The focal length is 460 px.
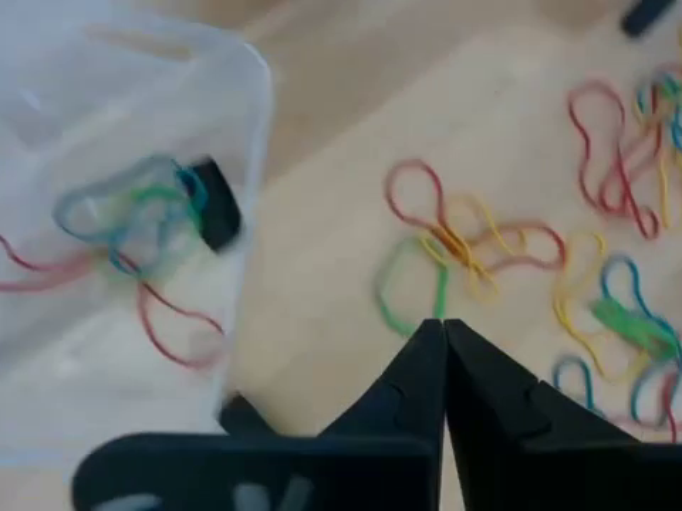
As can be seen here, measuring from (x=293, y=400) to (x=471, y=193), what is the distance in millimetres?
181

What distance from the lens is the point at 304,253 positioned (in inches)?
11.57

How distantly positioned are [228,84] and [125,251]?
4.79 inches

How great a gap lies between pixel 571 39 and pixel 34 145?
0.38 meters

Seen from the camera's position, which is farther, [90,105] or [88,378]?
[90,105]

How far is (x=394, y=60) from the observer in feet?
1.05

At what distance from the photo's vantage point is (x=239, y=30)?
0.31m

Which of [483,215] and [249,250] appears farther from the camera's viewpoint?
[483,215]

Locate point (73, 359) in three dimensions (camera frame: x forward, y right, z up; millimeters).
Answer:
(267, -147, -58)

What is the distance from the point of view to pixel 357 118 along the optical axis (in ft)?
1.02

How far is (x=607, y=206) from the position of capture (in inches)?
12.98

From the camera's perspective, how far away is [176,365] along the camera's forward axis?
0.898 ft

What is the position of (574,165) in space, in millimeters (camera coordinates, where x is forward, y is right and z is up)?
(332, 177, 68)

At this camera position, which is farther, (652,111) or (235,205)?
(652,111)

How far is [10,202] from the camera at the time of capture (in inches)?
10.78

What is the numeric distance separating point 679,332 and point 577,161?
0.15 meters

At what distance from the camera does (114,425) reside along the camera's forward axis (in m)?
0.27

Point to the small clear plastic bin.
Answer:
[61,229]
